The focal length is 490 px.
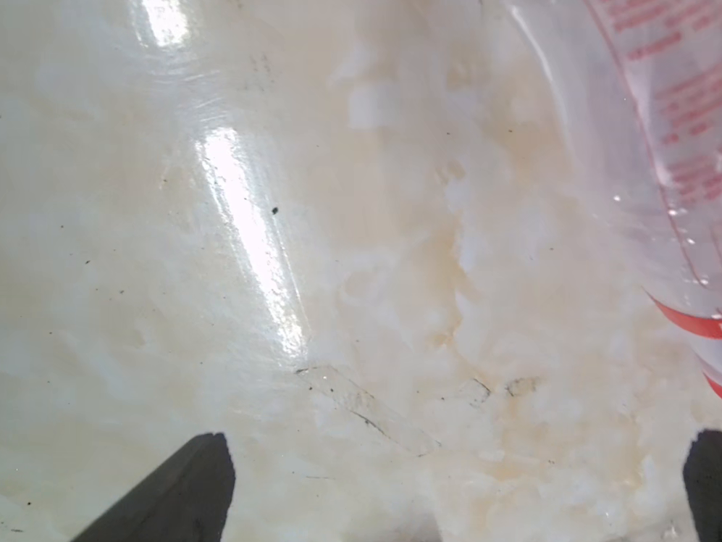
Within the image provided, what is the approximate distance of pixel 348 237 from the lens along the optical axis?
161 mm

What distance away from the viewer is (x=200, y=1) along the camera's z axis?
12.5 cm

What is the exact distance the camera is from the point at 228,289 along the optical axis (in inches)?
6.96

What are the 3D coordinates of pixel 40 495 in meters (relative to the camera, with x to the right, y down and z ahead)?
(-0.125, 0.082, 0.243)

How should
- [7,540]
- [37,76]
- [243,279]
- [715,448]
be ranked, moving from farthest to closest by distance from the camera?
[7,540]
[243,279]
[37,76]
[715,448]

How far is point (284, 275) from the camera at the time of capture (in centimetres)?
17.2

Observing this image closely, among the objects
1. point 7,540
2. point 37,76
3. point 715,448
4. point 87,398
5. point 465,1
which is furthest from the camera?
point 7,540

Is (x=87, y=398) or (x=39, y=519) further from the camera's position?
(x=39, y=519)

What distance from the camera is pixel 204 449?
101mm

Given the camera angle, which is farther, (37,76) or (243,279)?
(243,279)

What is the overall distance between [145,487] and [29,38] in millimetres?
110

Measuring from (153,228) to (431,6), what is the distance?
106 mm

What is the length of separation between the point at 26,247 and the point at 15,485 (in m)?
0.11

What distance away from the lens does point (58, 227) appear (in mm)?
167

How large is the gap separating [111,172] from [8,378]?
0.09 metres

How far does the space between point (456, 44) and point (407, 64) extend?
15 mm

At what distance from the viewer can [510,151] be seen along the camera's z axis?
139 millimetres

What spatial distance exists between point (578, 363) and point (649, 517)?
116 millimetres

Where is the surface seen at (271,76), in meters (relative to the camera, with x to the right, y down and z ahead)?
(-0.024, -0.050, 0.134)

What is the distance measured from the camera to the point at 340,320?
0.18 metres

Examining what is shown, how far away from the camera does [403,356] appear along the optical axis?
0.621ft

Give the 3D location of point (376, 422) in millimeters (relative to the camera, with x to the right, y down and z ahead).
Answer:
(9, 55, 210)
